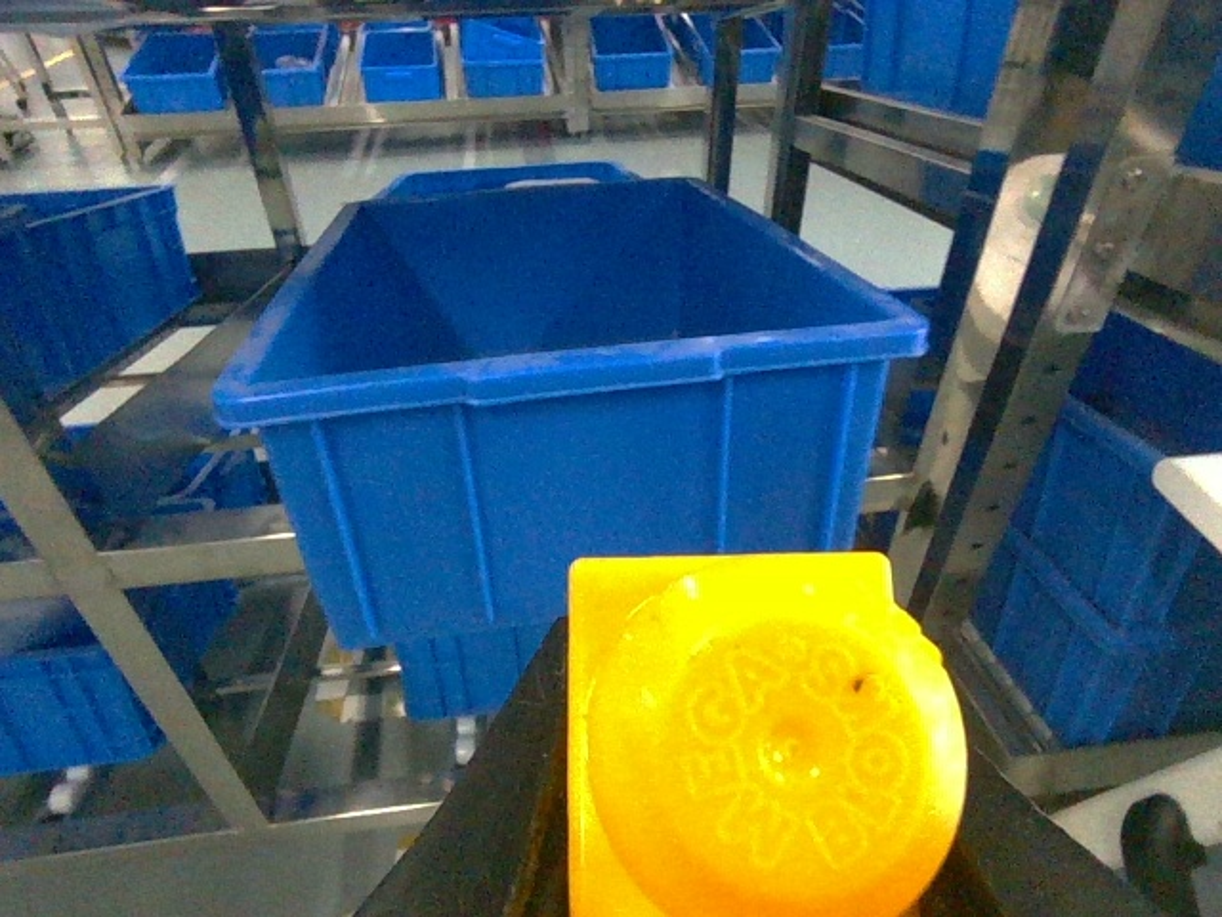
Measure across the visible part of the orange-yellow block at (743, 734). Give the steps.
Physical size ~ 3.4 cm
Opposite edges: (568, 734), (965, 734)
Apparent size = 965 - 568 = 397 px
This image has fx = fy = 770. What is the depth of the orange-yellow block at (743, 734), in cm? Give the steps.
Distance from the camera = focal length * physical size / apparent size = 770 * 3.4 / 397 = 6.6 cm
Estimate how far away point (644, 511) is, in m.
0.426
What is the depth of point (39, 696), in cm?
82.4
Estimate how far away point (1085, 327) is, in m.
0.592
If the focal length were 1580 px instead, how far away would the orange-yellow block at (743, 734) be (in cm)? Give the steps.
Distance from the camera = focal length * physical size / apparent size = 1580 * 3.4 / 397 = 13.5 cm
